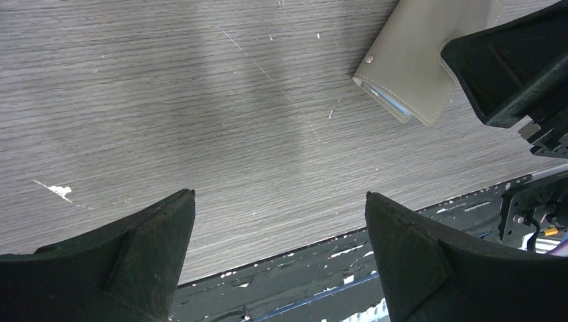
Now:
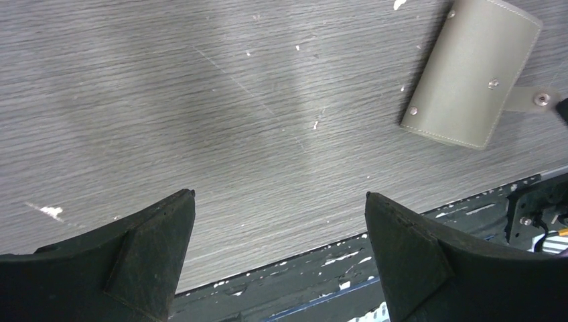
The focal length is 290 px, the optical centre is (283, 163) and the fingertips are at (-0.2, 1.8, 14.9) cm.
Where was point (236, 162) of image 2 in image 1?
[252, 147]
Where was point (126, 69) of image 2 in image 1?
[150, 45]
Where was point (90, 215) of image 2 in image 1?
[99, 197]
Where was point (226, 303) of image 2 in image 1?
[232, 295]
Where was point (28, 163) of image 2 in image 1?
[40, 137]
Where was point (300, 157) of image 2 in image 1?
[314, 145]
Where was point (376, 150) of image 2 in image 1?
[386, 143]
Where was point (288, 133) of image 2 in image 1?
[303, 120]
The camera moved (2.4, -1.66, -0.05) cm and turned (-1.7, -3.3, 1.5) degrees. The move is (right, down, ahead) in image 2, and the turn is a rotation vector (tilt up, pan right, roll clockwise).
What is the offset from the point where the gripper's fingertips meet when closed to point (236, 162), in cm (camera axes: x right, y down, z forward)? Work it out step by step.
Same point in image 1: (252, 147)
Lens distortion: small
Corrected for the turn = (252, 147) rotated by (1.7, 3.3, -1.5) degrees = (268, 139)
Disparity in x = 268 - 236 = 32 px
Pixels from centre = 268 - 283 = -15 px
Depth = (focal length * move right - pixels from centre * move ahead) / disparity = (290 * 2.4 - (-15) * (-0.05)) / 32 = (696 - 0.75) / 32 = 695.25 / 32 = 21.7 cm
Right of the camera = (x - centre x) * depth / focal length = (236 - 283) * 21.7 / 290 = -3.5 cm
Down from the camera = (y - centre y) * depth / focal length = (162 - 163) * 21.7 / 290 = -0.1 cm
From the fingertips = (right, down, depth) - fingertips = (-3.5, -0.1, 21.7) - (-0.2, 1.8, 14.9) = (-3.3, -1.9, 6.8) cm
Would closing now pinch that exact spot? no
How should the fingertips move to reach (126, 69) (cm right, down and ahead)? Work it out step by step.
Same point in image 1: (150, 45)
Lens distortion: small
Corrected for the turn = (150, 45) rotated by (1.7, 3.3, -1.5) degrees = (165, 41)
Disparity in x = 165 - 126 = 39 px
Pixels from centre = 165 - 283 = -118 px
Depth = (focal length * move right - pixels from centre * move ahead) / disparity = (290 * 2.4 - (-118) * (-0.05)) / 39 = (696 - 5.9) / 39 = 690.1 / 39 = 17.7 cm
Right of the camera = (x - centre x) * depth / focal length = (126 - 283) * 17.7 / 290 = -9.6 cm
Down from the camera = (y - centre y) * depth / focal length = (69 - 163) * 17.7 / 290 = -5.7 cm
From the fingertips = (right, down, depth) - fingertips = (-9.6, -5.7, 17.7) - (-0.2, 1.8, 14.9) = (-9.4, -7.5, 2.8) cm
Would closing now pinch that exact spot? no
